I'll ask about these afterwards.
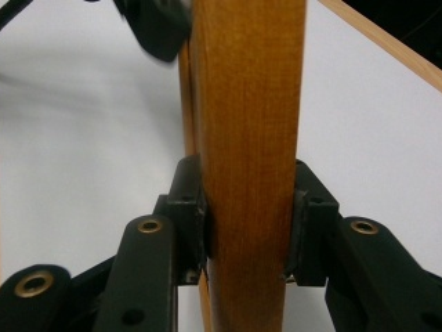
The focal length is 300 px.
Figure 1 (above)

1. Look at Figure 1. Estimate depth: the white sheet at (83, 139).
27.7 centimeters.
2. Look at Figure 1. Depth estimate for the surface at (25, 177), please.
24.3 centimeters.
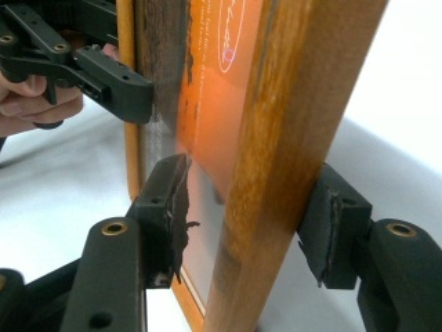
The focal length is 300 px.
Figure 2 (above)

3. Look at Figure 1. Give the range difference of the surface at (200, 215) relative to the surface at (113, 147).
-19.8 centimeters.
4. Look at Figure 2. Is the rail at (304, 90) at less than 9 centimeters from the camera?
Yes.
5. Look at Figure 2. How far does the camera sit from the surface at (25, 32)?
14.4 centimeters.
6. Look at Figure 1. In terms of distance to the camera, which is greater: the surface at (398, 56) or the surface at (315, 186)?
The surface at (398, 56).
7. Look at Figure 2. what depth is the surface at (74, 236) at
21.8 centimeters.
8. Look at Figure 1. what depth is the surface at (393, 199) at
27.5 centimeters.
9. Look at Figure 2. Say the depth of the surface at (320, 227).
7.5 centimeters.
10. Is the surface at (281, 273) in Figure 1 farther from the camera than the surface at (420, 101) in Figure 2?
No.
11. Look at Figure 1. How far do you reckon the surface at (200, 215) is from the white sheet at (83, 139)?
23.8 centimeters.
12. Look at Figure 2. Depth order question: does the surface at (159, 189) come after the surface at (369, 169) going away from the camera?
No.
